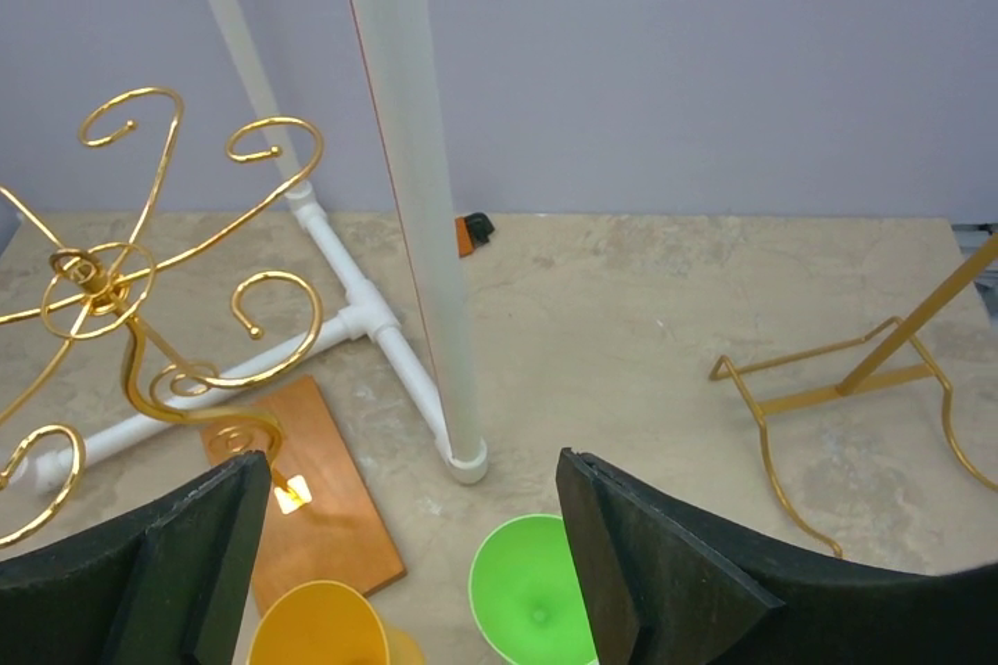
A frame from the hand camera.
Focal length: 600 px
[request] Along the gripper's pointing direction, would the wooden board at (326,541) lie beyond a 66 mm advance?
[reply] yes
[request] How far do I shift left or right to line up with the wooden board at (326,541)?
[reply] 77 mm left
